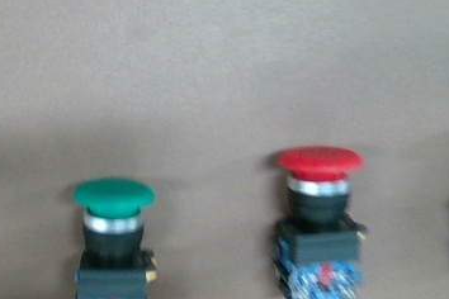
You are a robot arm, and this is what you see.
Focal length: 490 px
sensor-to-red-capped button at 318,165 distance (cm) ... 21.9
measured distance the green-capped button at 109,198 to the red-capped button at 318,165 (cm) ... 9.4
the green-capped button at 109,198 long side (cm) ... 3.6
